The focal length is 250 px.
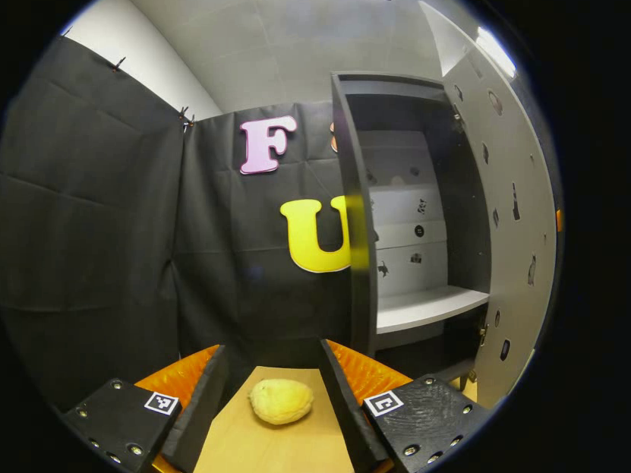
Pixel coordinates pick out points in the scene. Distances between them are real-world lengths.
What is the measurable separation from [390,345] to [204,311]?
29.92 inches

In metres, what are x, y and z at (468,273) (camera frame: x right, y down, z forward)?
(0.510, 0.138, 0.670)

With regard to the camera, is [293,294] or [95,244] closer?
[95,244]

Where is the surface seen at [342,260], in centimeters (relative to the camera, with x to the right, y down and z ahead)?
(10.5, 10.3, 92.9)

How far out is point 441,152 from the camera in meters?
0.729

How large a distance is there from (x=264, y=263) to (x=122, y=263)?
1.849 ft

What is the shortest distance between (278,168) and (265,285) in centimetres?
56.4

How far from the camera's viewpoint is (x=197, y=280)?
92.9cm

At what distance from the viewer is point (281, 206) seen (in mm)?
961

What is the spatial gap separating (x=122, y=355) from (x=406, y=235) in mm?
1133

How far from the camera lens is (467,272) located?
2.228ft

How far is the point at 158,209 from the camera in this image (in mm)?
905

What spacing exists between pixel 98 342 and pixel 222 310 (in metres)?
0.541

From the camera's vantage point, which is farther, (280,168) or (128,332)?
(280,168)

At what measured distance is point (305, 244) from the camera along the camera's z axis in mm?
926

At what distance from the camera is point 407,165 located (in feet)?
2.550

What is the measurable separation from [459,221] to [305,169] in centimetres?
65.8

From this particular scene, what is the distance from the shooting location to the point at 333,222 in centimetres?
95.2

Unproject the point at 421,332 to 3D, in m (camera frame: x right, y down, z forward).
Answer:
(0.397, 0.389, 0.754)

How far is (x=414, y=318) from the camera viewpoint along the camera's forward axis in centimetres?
45.9

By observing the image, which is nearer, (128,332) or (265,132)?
(128,332)
